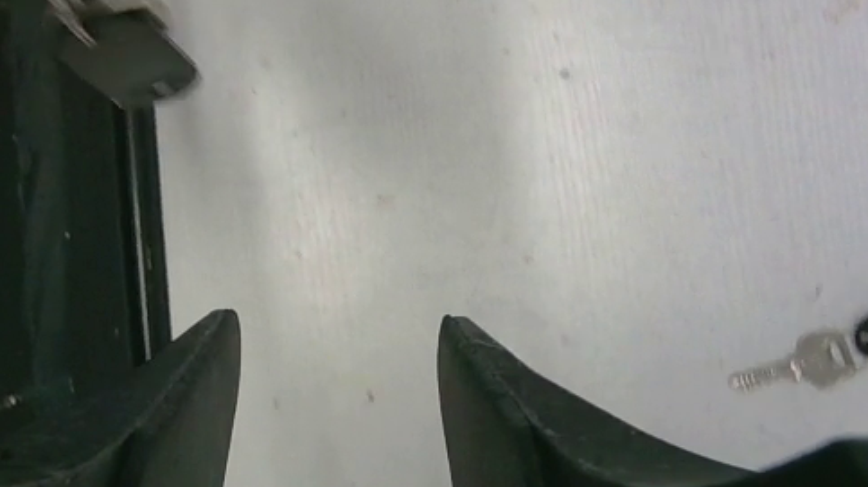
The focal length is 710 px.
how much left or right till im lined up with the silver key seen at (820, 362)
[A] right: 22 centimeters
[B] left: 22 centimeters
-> [A]
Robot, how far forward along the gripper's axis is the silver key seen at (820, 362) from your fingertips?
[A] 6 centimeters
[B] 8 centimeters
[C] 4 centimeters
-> [B]
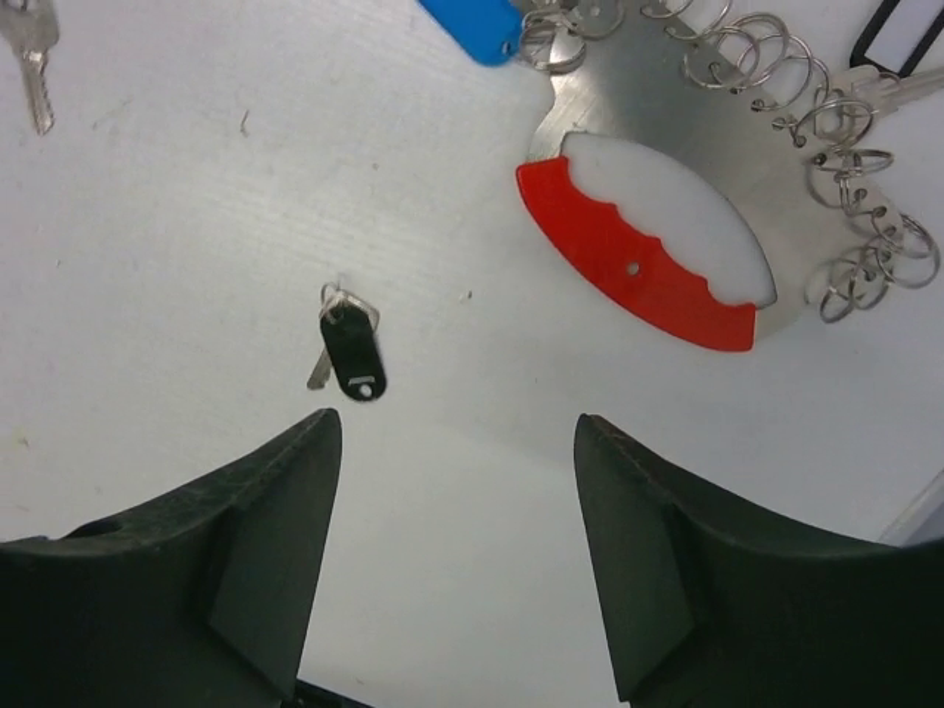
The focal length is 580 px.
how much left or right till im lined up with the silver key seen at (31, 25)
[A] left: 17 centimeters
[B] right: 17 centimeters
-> [A]
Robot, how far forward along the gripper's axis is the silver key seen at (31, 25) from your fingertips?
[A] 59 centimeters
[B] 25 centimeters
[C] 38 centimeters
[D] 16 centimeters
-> [D]
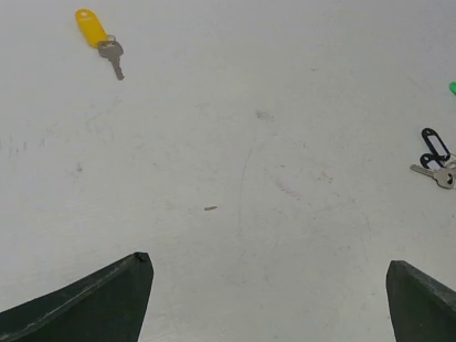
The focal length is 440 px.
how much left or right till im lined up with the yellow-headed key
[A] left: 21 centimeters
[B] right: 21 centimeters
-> [A]
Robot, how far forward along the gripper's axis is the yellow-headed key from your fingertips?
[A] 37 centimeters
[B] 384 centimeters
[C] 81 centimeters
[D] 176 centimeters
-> [A]
